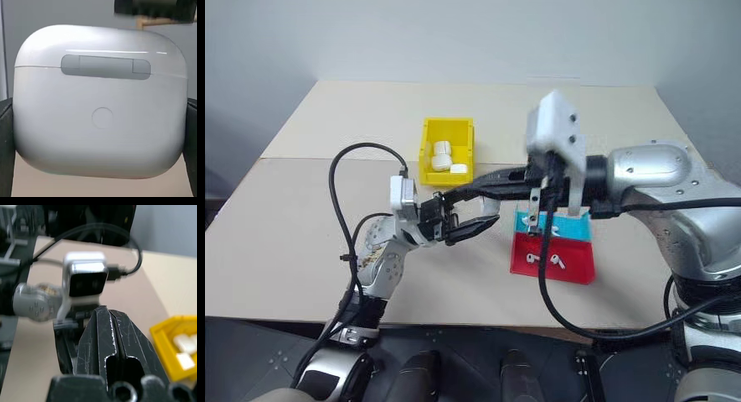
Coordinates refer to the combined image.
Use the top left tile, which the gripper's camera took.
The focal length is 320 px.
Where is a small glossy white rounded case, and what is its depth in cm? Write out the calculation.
Position in the image: (100, 109)
Endpoints: (13, 96), (186, 107)
Apparent span = √((186 − 13)² + (107 − 96)²) = 173 px
True span ≈ 5.0 cm
Depth = focal length × true span / apparent span = 320 × 5.0 / 173 = 9.2 cm
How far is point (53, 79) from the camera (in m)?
0.09
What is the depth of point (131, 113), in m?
0.09
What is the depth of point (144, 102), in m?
0.09
